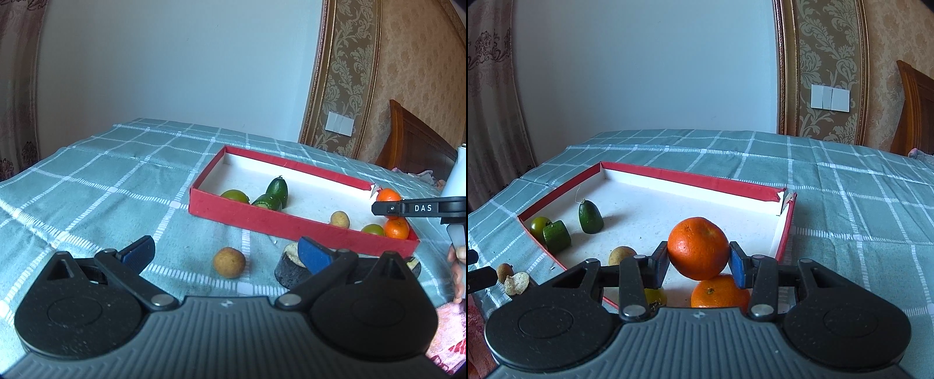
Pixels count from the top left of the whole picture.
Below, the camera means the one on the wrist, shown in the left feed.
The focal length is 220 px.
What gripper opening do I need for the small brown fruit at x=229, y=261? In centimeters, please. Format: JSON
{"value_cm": 3}
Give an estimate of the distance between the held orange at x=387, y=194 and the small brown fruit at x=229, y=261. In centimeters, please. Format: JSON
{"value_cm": 23}
